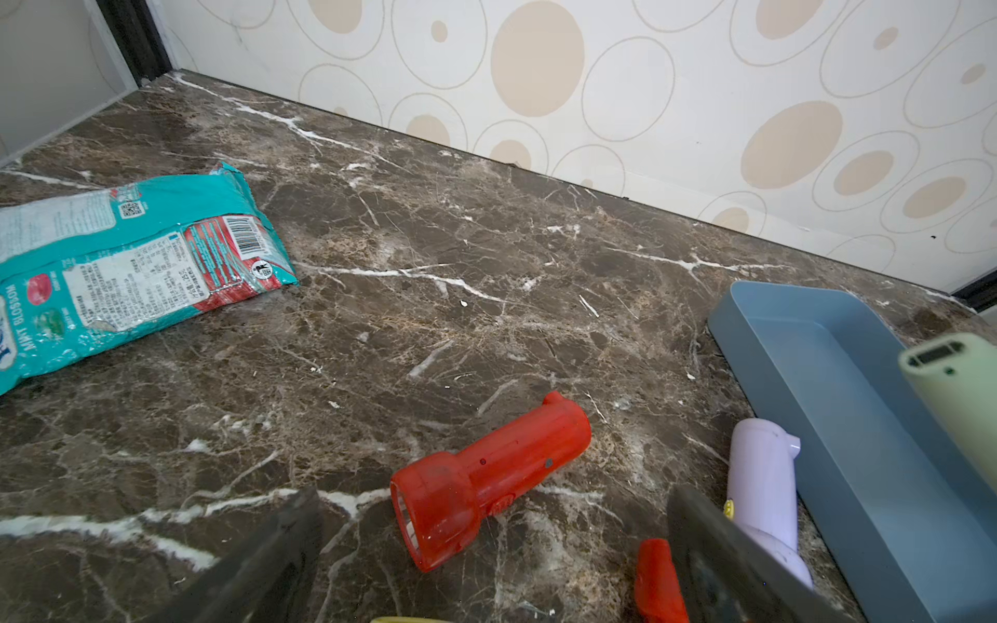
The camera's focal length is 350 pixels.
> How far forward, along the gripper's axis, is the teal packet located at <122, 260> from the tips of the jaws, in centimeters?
14.3 centimeters
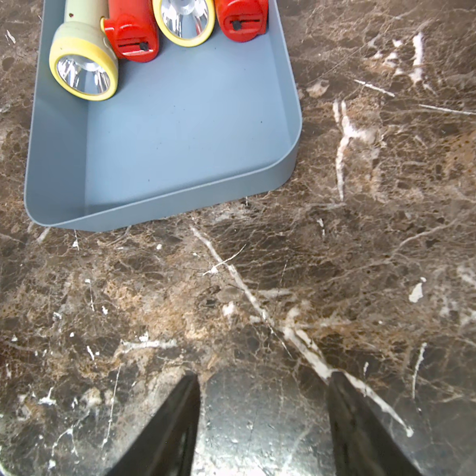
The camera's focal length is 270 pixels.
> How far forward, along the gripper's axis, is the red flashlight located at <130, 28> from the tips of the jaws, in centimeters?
18.7 centimeters
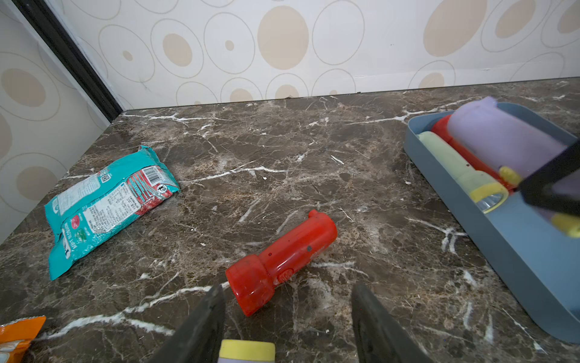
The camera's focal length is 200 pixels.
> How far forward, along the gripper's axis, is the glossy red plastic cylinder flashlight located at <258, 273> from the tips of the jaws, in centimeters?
6.9 centimeters
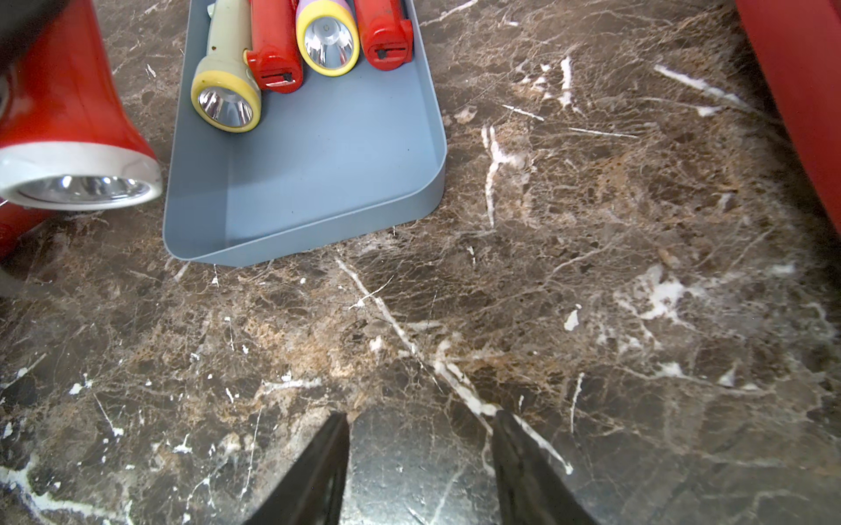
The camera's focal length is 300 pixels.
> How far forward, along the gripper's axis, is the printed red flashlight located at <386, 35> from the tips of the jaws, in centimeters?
19.1 centimeters
